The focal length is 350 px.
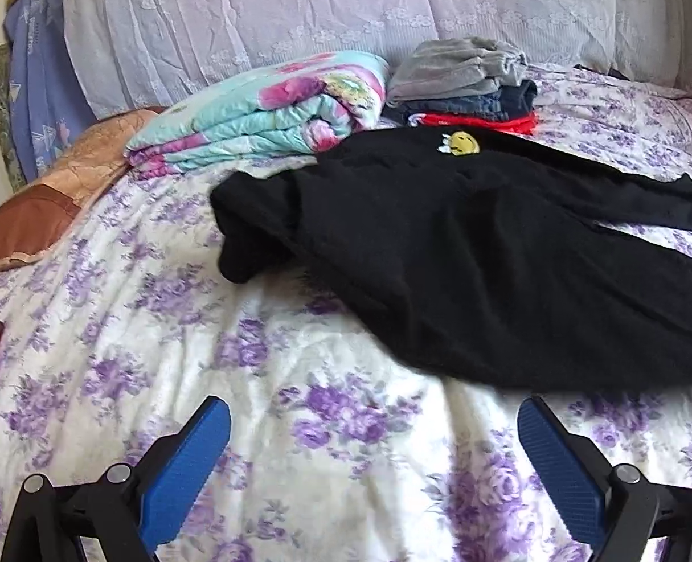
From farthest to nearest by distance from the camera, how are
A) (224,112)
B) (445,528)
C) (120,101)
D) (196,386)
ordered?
(120,101)
(224,112)
(196,386)
(445,528)

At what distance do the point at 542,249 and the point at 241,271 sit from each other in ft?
0.76

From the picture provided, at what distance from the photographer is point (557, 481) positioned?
6.9cm

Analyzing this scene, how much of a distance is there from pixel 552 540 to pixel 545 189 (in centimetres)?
33.5

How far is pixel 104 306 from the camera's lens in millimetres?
258

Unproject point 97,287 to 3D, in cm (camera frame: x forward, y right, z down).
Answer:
(28.4, -24.7, 0.2)

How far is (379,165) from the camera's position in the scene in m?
0.36

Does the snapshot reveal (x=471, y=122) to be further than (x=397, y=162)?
Yes

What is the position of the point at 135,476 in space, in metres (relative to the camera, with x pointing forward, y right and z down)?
(0.063, -0.052, 0.045)

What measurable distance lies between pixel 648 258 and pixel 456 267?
18.2 cm

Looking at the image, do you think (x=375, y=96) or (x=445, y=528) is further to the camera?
(x=375, y=96)

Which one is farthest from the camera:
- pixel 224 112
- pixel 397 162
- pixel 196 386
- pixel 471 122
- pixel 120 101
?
pixel 120 101

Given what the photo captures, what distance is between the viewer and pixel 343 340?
19.7cm

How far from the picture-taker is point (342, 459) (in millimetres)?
139

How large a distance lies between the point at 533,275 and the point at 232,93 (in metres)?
0.53

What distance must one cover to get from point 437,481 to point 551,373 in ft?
0.29

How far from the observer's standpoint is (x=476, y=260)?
241mm

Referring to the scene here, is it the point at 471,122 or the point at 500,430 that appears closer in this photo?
the point at 500,430

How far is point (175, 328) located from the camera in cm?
22.8

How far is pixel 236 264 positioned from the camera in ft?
0.81

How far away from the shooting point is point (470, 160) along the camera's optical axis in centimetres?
38.1

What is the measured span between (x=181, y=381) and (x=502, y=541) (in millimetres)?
187

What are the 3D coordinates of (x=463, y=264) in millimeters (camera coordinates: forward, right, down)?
(237, 82, -12)
